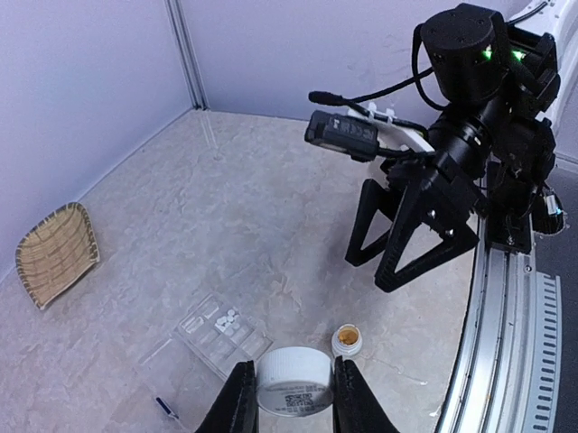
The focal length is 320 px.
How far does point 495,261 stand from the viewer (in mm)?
350

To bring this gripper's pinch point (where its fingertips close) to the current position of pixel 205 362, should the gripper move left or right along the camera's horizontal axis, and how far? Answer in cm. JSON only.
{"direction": "left", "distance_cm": 9.3}

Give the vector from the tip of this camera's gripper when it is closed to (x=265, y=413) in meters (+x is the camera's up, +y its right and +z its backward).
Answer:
(-0.139, -0.025, -0.173)

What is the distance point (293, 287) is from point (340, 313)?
6.6 cm

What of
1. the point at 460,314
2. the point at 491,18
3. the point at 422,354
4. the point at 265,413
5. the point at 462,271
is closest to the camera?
the point at 491,18

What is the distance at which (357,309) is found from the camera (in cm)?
33.8

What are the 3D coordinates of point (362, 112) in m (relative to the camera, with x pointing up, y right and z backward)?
(0.076, 0.053, -0.219)

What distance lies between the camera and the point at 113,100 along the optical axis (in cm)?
61.4

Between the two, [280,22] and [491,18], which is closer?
[491,18]

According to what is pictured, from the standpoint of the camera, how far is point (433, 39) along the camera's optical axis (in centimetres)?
18.5

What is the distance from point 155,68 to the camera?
0.689 metres

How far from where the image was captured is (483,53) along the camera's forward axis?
0.170 metres

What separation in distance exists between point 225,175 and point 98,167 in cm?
33.0

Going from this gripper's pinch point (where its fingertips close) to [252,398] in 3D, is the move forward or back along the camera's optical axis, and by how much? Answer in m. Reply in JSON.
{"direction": "back", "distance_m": 0.021}

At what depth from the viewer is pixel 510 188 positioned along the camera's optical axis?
0.365 metres

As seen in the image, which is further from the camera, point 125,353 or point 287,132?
point 287,132

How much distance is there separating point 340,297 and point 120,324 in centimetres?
27.8

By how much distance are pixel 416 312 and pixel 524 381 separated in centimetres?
14.9

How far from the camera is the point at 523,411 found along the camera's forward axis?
0.703ft

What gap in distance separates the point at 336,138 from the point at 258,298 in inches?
8.70

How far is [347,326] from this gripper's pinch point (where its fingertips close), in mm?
194

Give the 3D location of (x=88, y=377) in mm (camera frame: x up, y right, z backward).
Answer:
(-196, -246, -301)

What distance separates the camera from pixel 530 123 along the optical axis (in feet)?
0.915

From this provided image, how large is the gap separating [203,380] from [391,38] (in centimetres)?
63.4

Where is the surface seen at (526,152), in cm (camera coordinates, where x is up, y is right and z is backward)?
(7.7, 28.0, -30.2)

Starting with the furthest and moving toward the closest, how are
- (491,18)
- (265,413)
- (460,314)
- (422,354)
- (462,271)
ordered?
(462,271) → (460,314) → (422,354) → (265,413) → (491,18)

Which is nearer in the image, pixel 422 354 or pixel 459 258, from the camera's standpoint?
pixel 422 354
